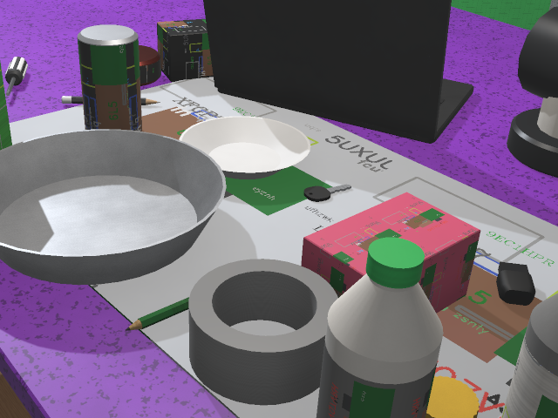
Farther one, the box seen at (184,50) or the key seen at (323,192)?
The box
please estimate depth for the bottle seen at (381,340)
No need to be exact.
39 centimetres
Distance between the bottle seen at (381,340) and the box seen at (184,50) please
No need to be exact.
71 centimetres
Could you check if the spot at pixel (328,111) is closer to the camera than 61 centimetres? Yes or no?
No
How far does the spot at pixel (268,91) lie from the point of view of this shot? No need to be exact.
96 centimetres
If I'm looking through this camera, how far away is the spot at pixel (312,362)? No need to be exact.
50 centimetres
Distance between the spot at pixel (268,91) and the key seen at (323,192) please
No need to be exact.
24 centimetres
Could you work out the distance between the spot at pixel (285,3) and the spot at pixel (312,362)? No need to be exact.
50 centimetres
